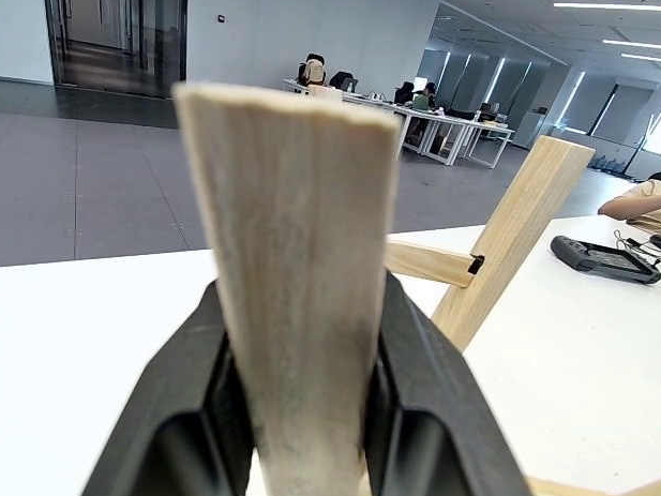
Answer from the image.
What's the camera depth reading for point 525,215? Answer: Roughly 164 mm.
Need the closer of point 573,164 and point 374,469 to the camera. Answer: Point 374,469.
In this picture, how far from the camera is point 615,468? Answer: Roughly 272 mm.
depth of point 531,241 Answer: Roughly 171 mm.
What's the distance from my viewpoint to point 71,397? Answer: Roughly 230 mm.
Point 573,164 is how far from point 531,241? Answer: Roughly 40 mm.
